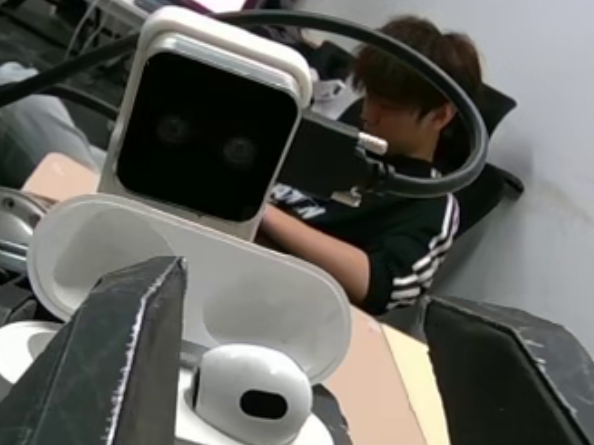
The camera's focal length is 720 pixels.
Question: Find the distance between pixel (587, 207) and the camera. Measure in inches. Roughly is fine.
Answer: 46

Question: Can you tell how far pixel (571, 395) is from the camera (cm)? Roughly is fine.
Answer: 7

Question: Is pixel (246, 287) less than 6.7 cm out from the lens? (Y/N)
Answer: N

